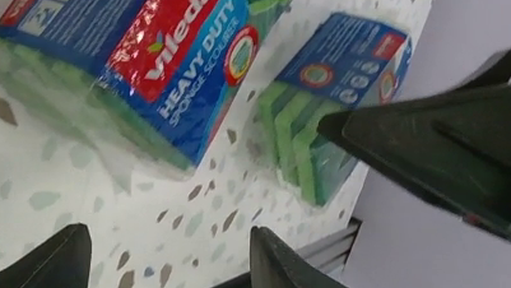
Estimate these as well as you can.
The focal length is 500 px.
Scanning the picture left to right like English text, which would you reach first, the blue-green sponge pack at (353, 63) or the layered sponge pack at (131, 33)?
the layered sponge pack
Were the layered sponge pack at (131, 33) swapped with the blue-green sponge pack at (353, 63), would the layered sponge pack at (131, 33) move toward the right side of the frame?
yes
